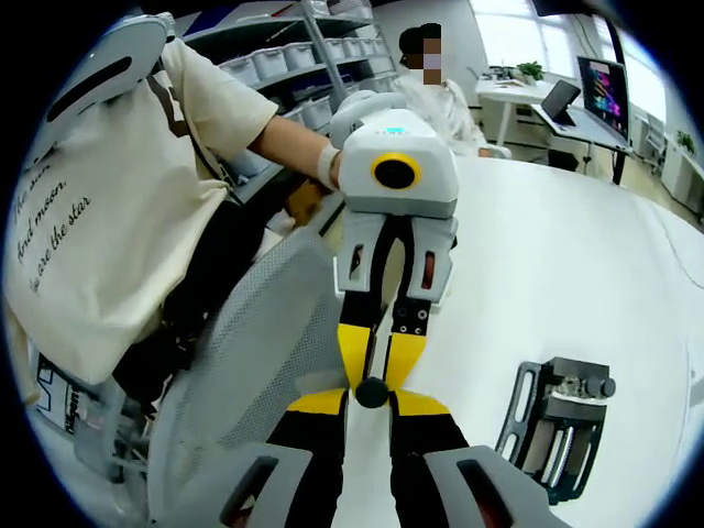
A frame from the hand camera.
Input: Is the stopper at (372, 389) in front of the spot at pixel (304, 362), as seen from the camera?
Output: Yes
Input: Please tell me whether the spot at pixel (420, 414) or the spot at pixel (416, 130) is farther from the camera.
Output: The spot at pixel (416, 130)
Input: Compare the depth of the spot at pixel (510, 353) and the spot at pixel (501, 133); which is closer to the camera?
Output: The spot at pixel (510, 353)
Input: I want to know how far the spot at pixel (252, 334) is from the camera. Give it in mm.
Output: 240 millimetres
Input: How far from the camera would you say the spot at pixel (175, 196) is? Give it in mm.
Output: 155 millimetres
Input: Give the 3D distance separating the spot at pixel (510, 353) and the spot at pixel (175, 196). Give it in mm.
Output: 386 millimetres
